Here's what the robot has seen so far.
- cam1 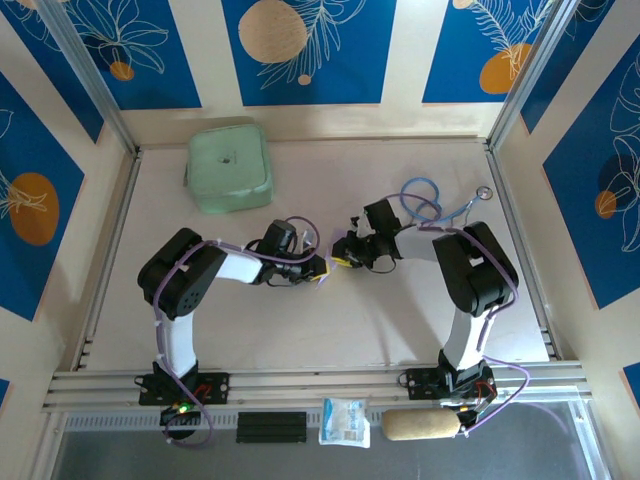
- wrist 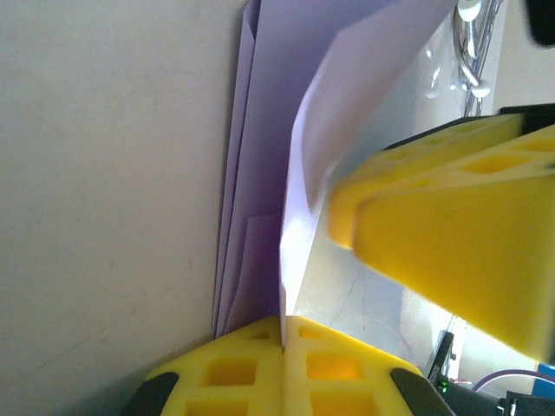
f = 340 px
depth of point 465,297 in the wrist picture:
6.6cm
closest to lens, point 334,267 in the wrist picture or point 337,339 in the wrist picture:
point 337,339 in the wrist picture
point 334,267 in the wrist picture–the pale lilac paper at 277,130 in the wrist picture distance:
6.4cm
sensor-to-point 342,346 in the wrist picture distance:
7.2cm
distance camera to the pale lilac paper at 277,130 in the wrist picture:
8.9cm
